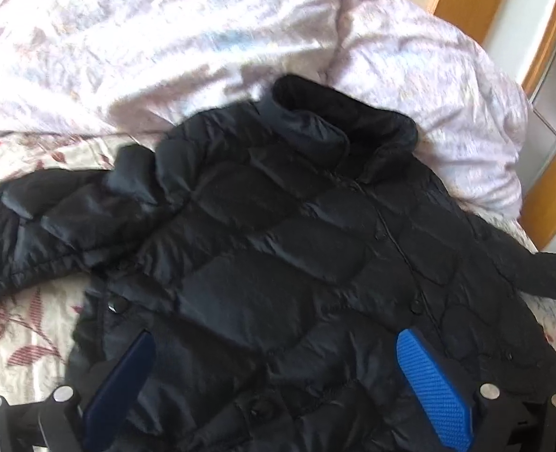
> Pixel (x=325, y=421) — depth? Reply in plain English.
14.0cm from the camera.
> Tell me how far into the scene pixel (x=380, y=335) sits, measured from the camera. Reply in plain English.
That's 18.9cm.
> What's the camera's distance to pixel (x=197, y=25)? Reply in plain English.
It's 32.3cm away.
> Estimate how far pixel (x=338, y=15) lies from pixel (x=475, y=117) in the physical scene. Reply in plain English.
About 30.6cm apart.
